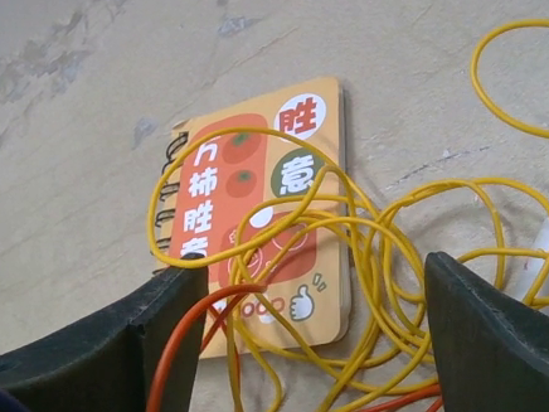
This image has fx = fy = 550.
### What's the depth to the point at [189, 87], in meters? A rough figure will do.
0.28 metres

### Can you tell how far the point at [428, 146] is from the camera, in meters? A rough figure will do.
0.18 metres

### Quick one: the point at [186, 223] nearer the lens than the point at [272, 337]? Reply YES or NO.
NO

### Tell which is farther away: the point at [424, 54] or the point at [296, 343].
The point at [424, 54]

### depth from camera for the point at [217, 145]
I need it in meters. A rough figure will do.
0.23 metres

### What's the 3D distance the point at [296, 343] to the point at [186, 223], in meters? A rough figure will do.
0.07 metres

